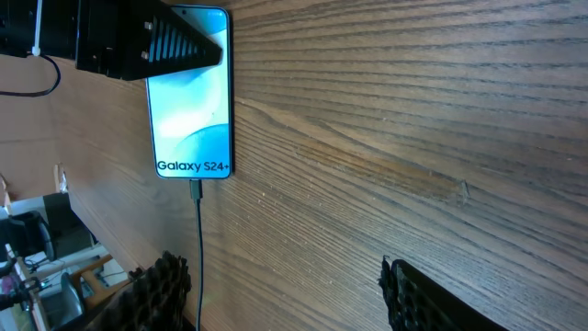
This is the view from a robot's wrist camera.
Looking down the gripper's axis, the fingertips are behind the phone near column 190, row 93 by 8.1 inches.
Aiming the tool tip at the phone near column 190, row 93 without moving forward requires 3.7 inches to the left and 0.6 inches up.
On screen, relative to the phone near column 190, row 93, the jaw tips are lower.
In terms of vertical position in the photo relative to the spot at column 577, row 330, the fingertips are further up.
